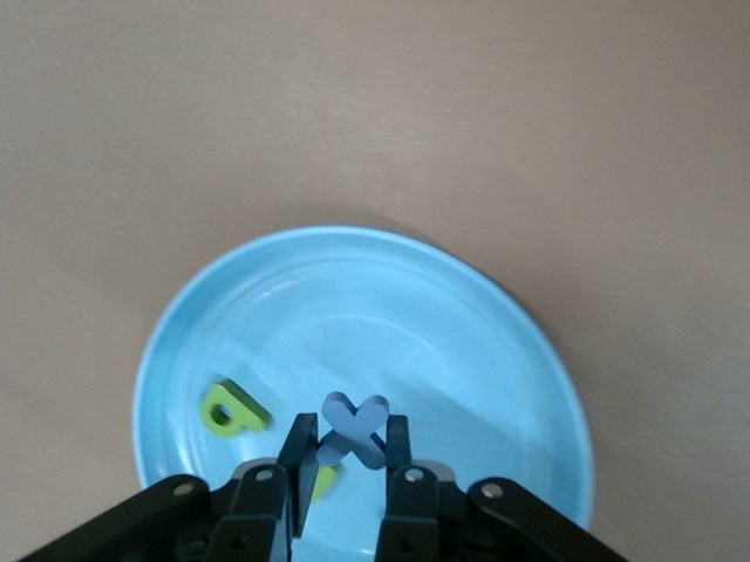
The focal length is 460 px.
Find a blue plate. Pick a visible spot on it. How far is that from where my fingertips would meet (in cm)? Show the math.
Where the fingertips would meet: pixel (350, 457), depth ≈ 16.4 cm
Blue plate: pixel (306, 313), depth ≈ 20.7 cm
Ahead = object depth − fingertip depth = 20.7 − 16.4 = 4.3 cm
Right of the fingertips ≈ -2.3 cm
Down from the fingertips ≈ -5.0 cm
Distance = √(ahead² + right² + down²) = √(4.3² + (-2.3)² + (-5.0)²) = 7.0 cm
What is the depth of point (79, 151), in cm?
22.9
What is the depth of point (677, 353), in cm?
18.3
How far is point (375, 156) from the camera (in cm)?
19.8
